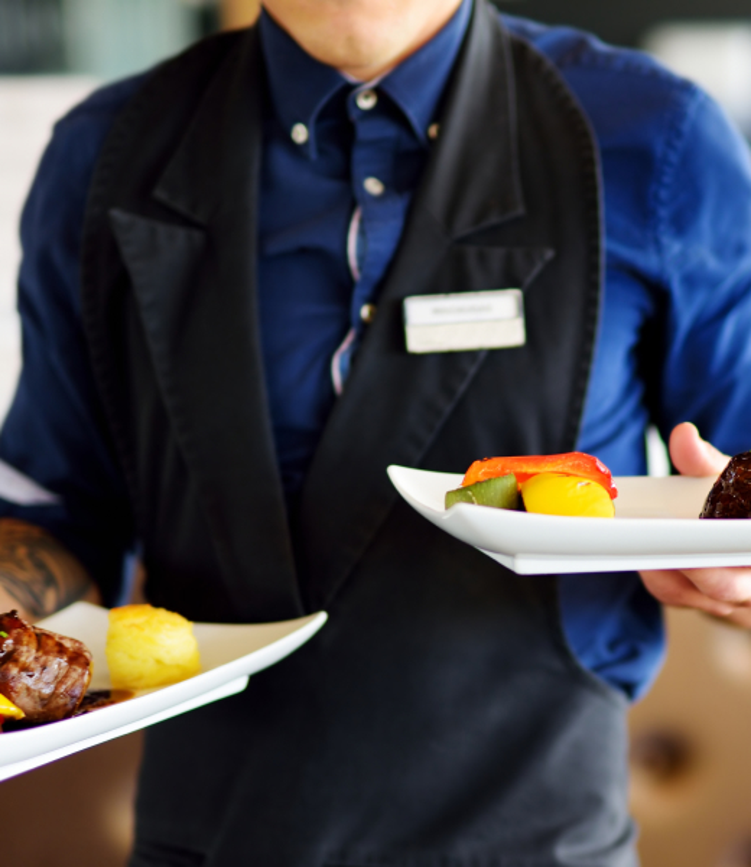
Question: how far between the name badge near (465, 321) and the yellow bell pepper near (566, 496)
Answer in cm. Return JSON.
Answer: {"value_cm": 19.5}

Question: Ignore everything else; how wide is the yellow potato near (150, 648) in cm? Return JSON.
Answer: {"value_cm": 5.2}

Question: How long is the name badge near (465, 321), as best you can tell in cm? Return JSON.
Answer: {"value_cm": 7.2}

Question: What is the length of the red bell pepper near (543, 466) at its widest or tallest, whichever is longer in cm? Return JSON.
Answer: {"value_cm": 7.2}

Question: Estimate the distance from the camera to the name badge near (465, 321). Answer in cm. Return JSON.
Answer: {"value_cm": 85.1}

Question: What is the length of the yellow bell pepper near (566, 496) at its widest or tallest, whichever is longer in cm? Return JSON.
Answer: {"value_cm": 4.7}

